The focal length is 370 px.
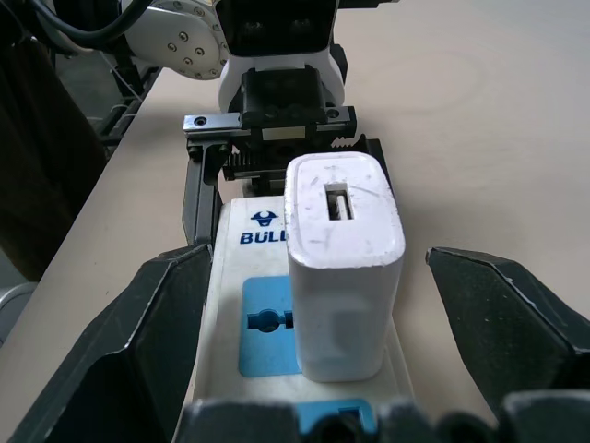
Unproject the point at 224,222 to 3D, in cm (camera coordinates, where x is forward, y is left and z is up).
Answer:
(13.7, 2.4, -0.1)

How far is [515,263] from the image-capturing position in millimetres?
75

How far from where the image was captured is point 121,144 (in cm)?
26.6

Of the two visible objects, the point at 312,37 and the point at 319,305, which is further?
the point at 312,37

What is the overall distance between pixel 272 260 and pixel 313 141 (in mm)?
60

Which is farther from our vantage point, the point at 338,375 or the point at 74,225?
the point at 74,225

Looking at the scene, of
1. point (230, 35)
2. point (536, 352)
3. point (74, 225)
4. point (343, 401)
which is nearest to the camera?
point (536, 352)

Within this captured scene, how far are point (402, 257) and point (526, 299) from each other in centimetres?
2.4

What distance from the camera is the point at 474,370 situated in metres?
0.080

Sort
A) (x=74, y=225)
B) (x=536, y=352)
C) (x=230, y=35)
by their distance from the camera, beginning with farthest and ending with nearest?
(x=74, y=225), (x=230, y=35), (x=536, y=352)

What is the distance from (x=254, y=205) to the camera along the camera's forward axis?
14.2 centimetres

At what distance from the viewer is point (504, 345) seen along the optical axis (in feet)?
0.232

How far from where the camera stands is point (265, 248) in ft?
0.410

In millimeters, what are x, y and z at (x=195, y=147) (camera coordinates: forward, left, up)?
(152, 39, 30)

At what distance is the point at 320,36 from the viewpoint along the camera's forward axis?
149mm

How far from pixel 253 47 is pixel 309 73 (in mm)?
28

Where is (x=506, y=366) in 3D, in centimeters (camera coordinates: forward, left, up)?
(7.0, -4.2, -2.8)

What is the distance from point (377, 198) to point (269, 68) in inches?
4.39

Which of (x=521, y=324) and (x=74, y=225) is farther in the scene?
(x=74, y=225)

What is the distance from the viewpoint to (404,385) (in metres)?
0.087

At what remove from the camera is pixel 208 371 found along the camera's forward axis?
0.310ft

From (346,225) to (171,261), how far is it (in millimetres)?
38

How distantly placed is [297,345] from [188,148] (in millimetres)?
101
